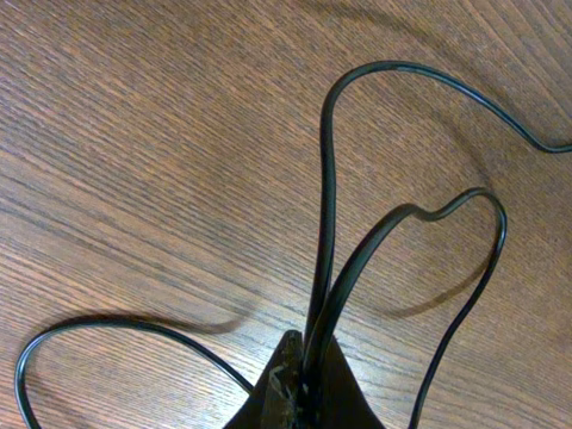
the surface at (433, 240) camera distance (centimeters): 17.9
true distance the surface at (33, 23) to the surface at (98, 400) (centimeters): 14.6
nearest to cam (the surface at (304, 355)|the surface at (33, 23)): surface at (304, 355)
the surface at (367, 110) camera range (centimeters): 15.8
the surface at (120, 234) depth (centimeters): 15.3
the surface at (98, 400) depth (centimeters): 16.9
